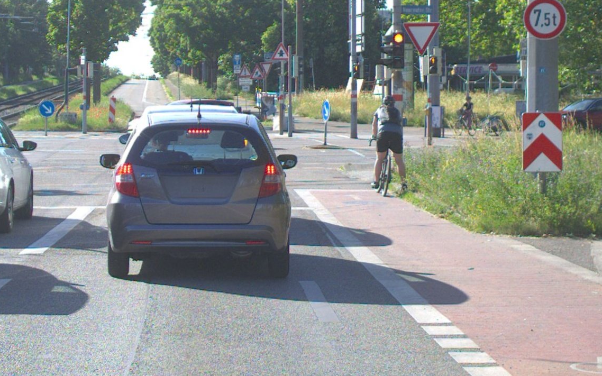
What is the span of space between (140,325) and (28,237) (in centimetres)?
881

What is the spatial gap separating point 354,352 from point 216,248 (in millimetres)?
4490

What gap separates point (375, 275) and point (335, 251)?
2.58 metres

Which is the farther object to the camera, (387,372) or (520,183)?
(520,183)

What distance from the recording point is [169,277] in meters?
16.4

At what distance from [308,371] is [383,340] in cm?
169

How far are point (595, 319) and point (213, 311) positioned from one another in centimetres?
289

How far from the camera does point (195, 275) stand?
1668 centimetres

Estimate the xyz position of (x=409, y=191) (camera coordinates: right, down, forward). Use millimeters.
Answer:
(1930, 54, 32266)

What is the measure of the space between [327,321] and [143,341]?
195cm

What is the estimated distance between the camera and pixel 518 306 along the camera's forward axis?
14.6 metres

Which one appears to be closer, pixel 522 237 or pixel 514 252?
pixel 514 252

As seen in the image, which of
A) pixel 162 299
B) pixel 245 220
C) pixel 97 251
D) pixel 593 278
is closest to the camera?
pixel 162 299

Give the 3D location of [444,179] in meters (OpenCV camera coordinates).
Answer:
(2.27, -0.13, 28.84)

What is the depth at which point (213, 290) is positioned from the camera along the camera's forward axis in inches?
611

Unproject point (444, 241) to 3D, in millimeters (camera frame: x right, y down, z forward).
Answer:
(1690, 626, 21512)

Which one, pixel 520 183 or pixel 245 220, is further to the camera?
pixel 520 183

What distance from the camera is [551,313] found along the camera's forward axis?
14.2 meters

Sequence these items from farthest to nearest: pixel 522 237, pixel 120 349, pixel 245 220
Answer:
pixel 522 237 > pixel 245 220 > pixel 120 349

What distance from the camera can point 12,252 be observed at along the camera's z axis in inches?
744

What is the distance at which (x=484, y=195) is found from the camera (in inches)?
999

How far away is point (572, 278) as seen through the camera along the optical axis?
17105mm

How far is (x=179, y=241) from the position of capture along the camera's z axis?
16.0 m
